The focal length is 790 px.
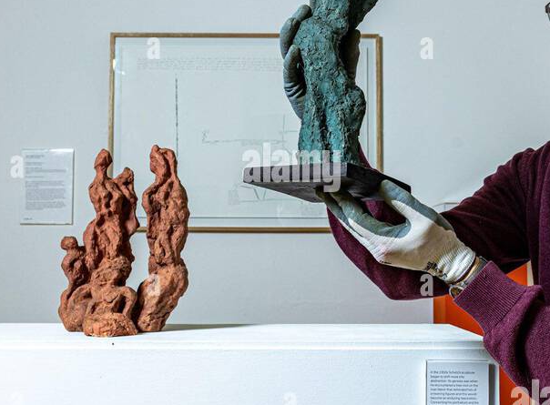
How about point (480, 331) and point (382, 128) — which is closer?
point (480, 331)

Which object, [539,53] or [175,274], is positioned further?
[539,53]

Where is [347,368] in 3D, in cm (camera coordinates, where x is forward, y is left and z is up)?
(190, -18, -40)

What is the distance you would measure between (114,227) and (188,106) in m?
1.90

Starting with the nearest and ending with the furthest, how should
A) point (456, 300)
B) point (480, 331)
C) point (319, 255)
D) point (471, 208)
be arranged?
point (456, 300), point (471, 208), point (480, 331), point (319, 255)

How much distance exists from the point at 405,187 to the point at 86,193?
2461 millimetres

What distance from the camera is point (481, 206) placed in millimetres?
2050

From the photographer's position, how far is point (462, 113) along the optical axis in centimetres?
399

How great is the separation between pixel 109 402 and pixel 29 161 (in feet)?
7.58

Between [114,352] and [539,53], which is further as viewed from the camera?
[539,53]

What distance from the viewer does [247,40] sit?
3976mm

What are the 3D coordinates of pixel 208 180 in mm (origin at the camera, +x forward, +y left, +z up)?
(3959, 334, 109)

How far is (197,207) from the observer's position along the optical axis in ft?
13.0

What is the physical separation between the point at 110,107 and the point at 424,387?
8.35 ft

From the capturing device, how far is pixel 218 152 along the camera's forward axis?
3.96m

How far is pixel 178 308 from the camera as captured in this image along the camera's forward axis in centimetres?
403

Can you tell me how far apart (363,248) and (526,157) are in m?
0.52

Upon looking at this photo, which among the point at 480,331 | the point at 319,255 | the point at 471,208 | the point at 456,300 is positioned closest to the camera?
the point at 456,300

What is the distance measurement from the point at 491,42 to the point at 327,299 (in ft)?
5.10

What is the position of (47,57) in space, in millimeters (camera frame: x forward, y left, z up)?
(3980, 1137, 724)

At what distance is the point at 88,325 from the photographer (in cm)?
206

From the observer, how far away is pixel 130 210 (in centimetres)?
220

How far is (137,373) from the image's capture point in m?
1.91
